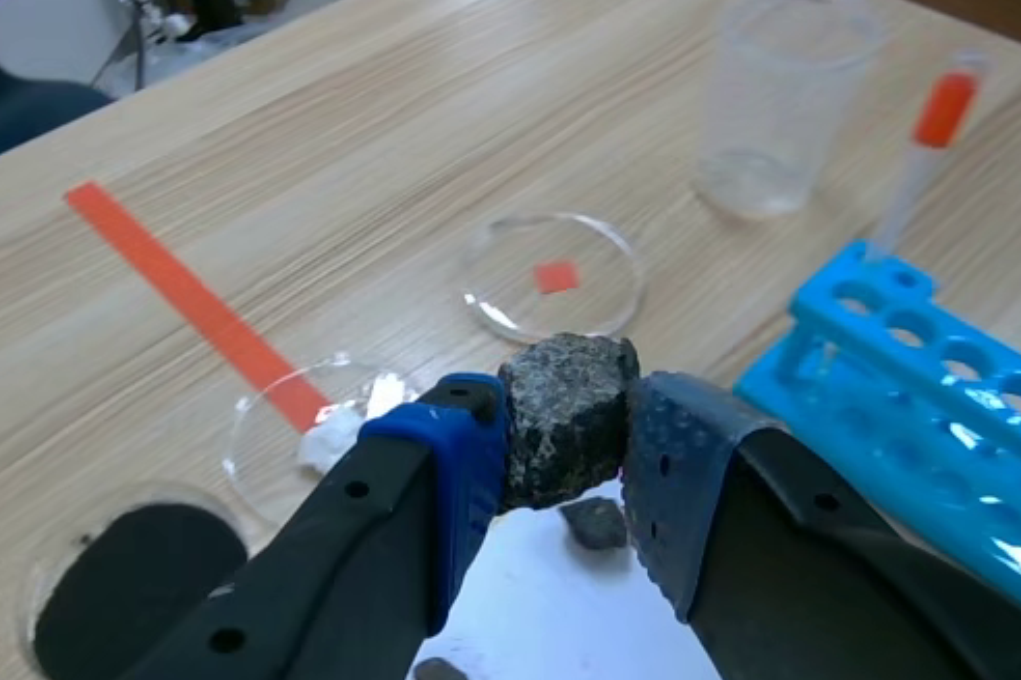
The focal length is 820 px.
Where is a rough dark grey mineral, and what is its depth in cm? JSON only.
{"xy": [565, 382], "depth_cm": 14.6}
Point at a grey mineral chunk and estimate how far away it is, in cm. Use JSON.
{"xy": [598, 527], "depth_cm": 31.4}
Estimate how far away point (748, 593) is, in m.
0.108
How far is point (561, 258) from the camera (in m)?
0.428
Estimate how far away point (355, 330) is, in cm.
39.8
